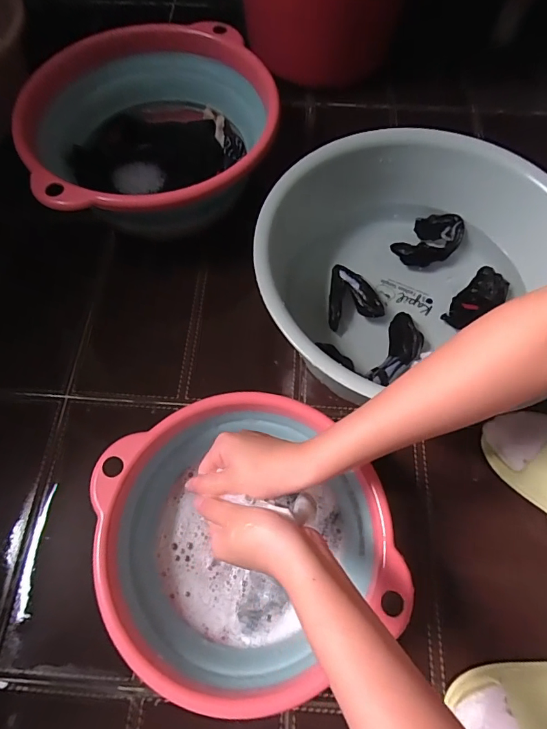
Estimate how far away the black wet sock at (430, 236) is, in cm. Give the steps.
Edges: (405, 265), (456, 214)
Actual size ≈ 10.4 cm
Size in pixels = √((456 − 405)² + (265 − 214)²) = 72 px
Focal length ≈ 430 px
Distance from the camera = focal length × actual size / size in pixels = 430 × 10.4 / 72 = 62.1 cm
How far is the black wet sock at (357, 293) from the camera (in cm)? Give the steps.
Edges: (336, 264), (336, 332)
Actual size ≈ 9.0 cm
Size in pixels = 332 − 264 = 68 px
Distance from the camera = focal length × actual size / size in pixels = 430 × 9.0 / 68 = 56.9 cm
